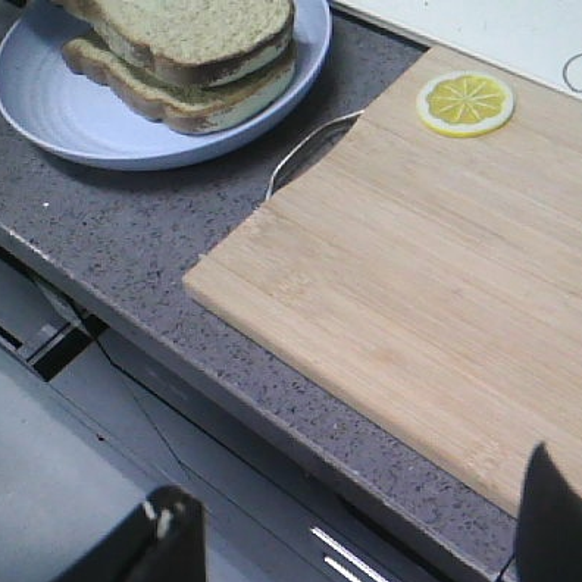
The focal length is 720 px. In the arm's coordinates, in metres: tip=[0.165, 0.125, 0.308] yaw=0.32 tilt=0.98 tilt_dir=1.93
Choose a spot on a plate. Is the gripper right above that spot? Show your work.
Plate: at (72, 116)
Where the gripper would land: below the picture
Gap right in the picture ≈ -0.196 m
Gap up in the picture ≈ 0.362 m
Picture right, in the arm's axes = (cos(yaw), sin(yaw)) = (cos(0.32), sin(0.32)) = (0.949, 0.315)
Picture up, in the arm's axes = (-sin(yaw), cos(yaw)) = (-0.315, 0.949)
Move = gap right · picture right + gap up · picture up = -0.196 · (0.949, 0.315) + 0.362 · (-0.315, 0.949) = (-0.300, 0.282) m
Goal = tip + move = (0.165, 0.125) + (-0.300, 0.282) = (-0.135, 0.407) m
Length of the move = √((-0.300)² + 0.282²) = 0.412 m
Lined up (within 0.02 m)? 0.412 ≥ 0.02, so no
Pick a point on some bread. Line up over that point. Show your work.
Bread: at (190, 43)
Where the gripper would land: below the picture
Gap right in the picture ≈ -0.102 m
Gap up in the picture ≈ 0.354 m
Picture right, in the arm's axes = (cos(yaw), sin(yaw)) = (cos(0.32), sin(0.32)) = (0.949, 0.315)
Picture up, in the arm's axes = (-sin(yaw), cos(yaw)) = (-0.315, 0.949)
Move = gap right · picture right + gap up · picture up = -0.102 · (0.949, 0.315) + 0.354 · (-0.315, 0.949) = (-0.208, 0.304) m
Goal = tip + move = (0.165, 0.125) + (-0.208, 0.304) = (-0.043, 0.429) m
Length of the move = √((-0.208)² + 0.304²) = 0.368 m
Lined up already (within 0.02 m)? 0.368 ≥ 0.02, so no
